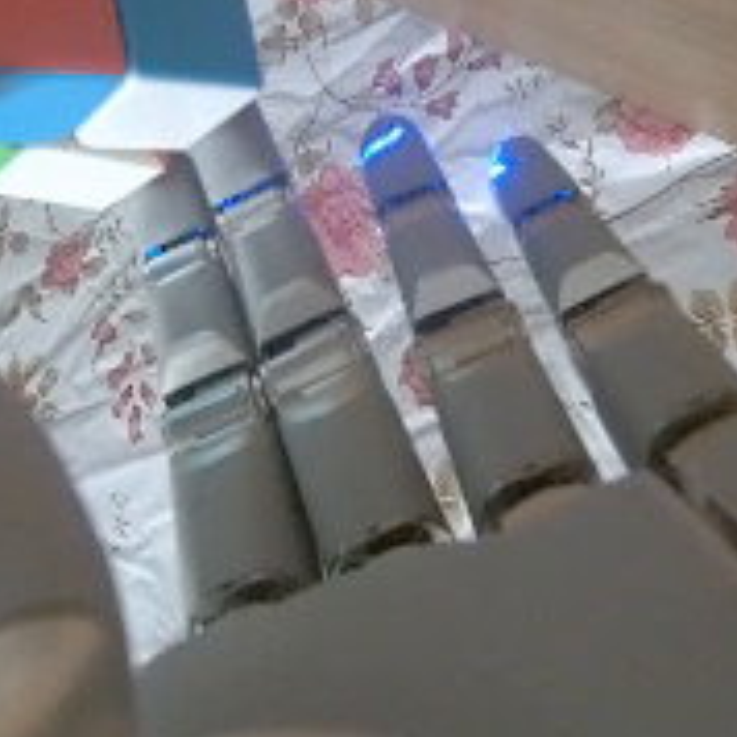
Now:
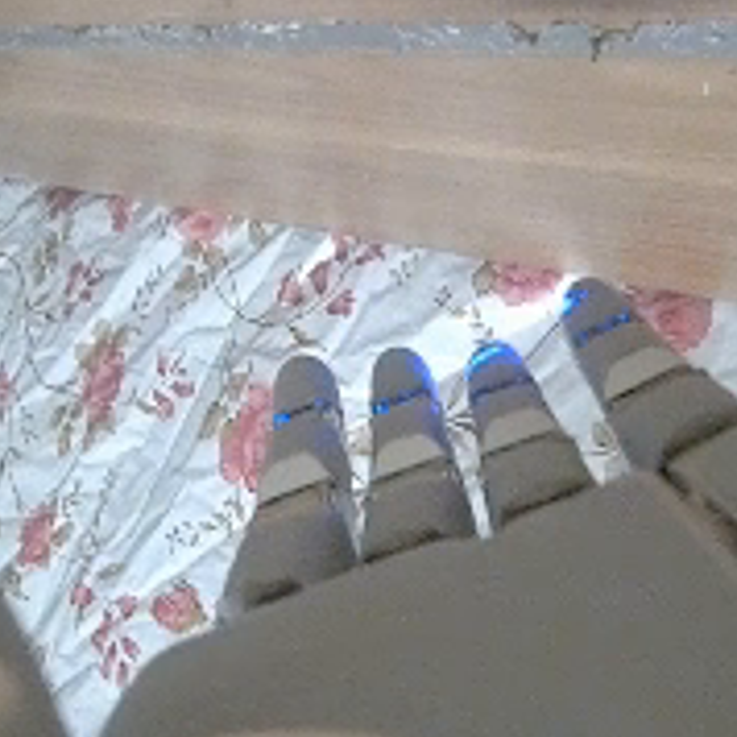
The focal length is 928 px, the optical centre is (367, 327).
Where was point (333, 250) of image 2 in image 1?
[445, 46]
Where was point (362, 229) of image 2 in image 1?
[484, 29]
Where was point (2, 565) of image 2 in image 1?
[21, 281]
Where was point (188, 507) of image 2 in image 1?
hidden
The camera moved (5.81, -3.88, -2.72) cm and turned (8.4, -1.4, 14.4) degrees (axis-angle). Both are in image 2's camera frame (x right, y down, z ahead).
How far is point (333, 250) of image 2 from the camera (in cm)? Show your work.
Match in image 1: (445, 46)
Lens distortion: small, but non-square pixels can throw off triangulation
Depth by eye ≈ 65.4 cm
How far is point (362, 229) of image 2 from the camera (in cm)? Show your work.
Match in image 1: (484, 29)
Lens distortion: small, but non-square pixels can throw off triangulation
Depth by eye ≈ 61.5 cm
